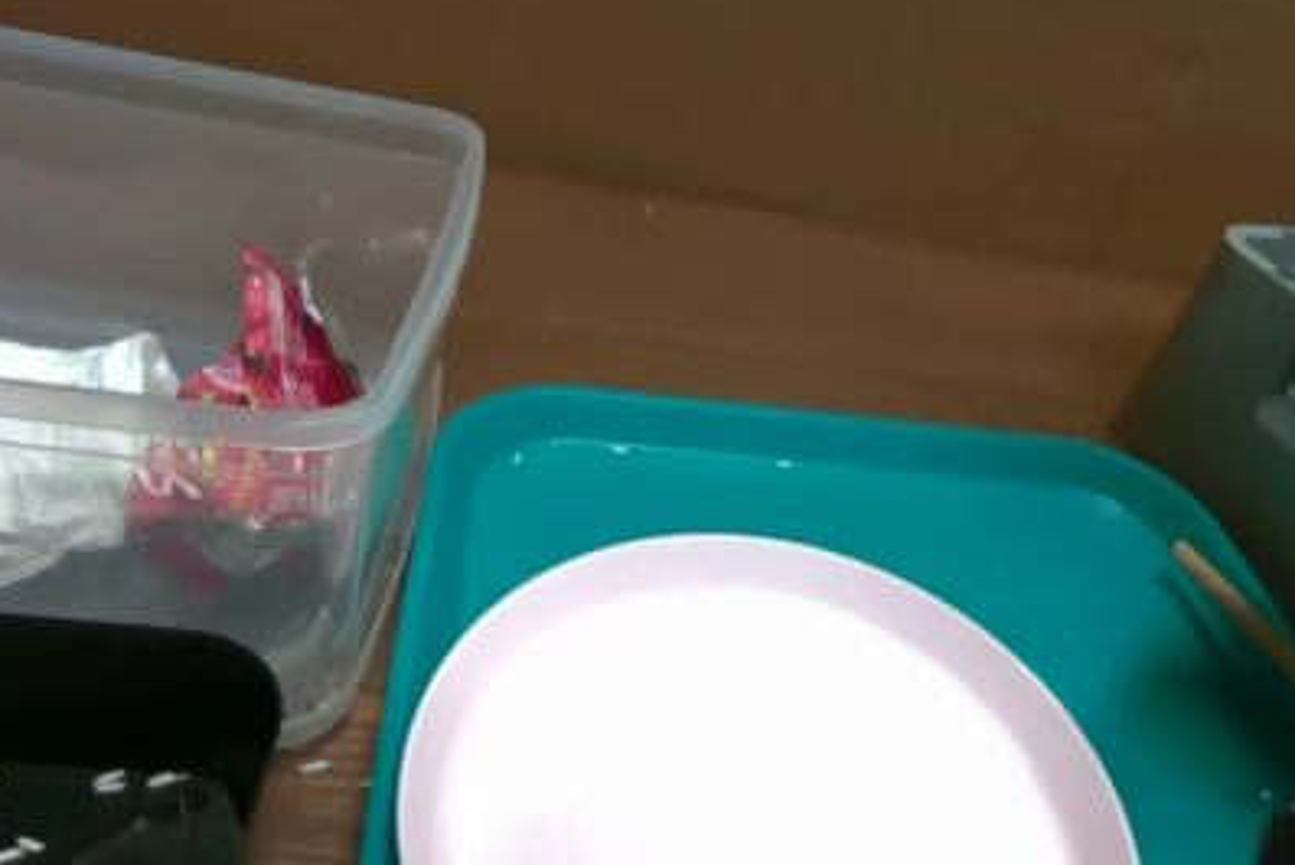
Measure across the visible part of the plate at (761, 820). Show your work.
Physical size ≈ 19.1 cm
Opposite edges: (399, 791), (1113, 791)
Size in the image = 1113 - 399 = 714 px
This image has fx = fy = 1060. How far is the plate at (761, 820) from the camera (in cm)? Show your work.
Distance = focal length · physical size / size in the image = 1060 · 19.1 / 714 = 28.4 cm
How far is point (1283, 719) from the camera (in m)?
0.360
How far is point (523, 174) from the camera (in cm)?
58.5
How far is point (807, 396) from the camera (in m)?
0.465
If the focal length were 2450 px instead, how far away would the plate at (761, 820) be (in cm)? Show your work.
Distance = focal length · physical size / size in the image = 2450 · 19.1 / 714 = 65.5 cm
